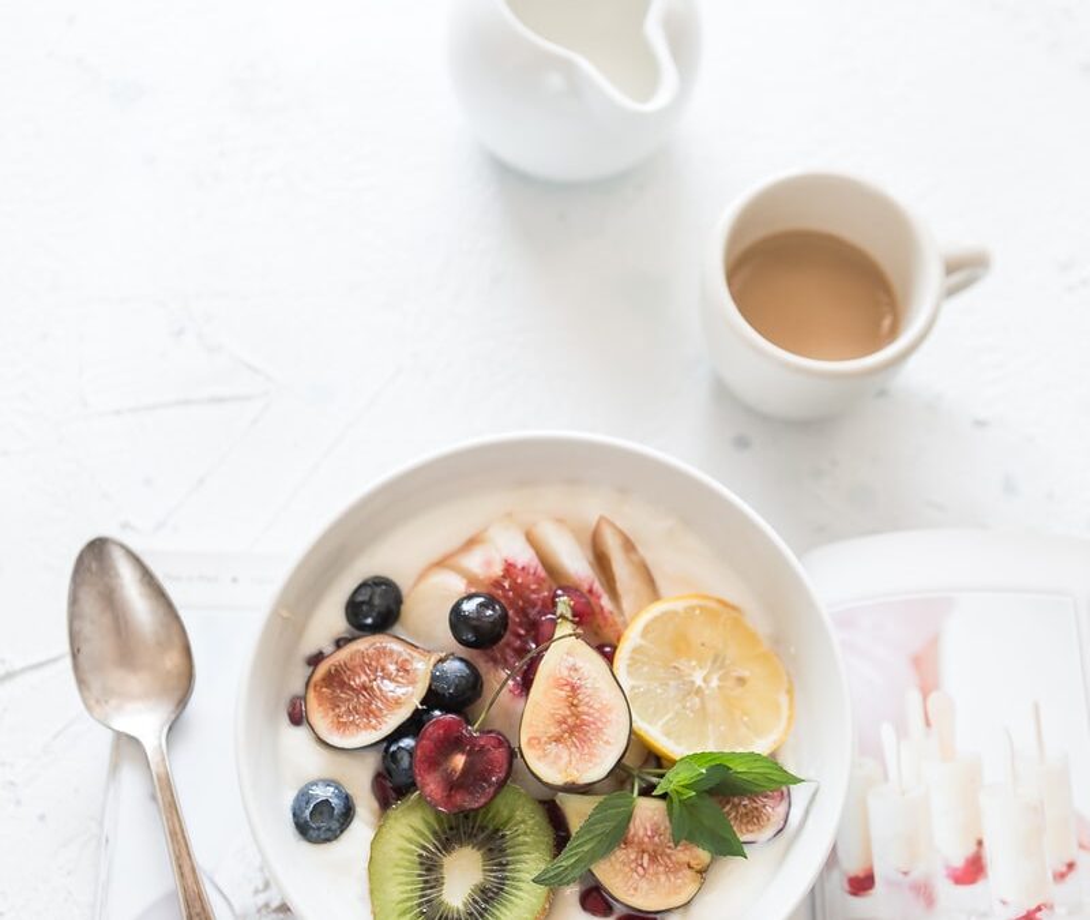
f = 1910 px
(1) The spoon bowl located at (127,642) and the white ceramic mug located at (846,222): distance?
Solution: About 0.268 m
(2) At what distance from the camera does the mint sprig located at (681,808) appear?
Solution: About 0.529 m
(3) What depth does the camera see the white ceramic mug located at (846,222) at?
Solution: About 0.626 m
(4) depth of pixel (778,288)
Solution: About 0.630 m
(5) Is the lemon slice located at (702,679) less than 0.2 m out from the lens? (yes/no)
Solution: No
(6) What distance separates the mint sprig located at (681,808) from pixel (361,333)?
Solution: About 0.208 m
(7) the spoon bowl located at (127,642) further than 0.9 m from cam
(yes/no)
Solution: No
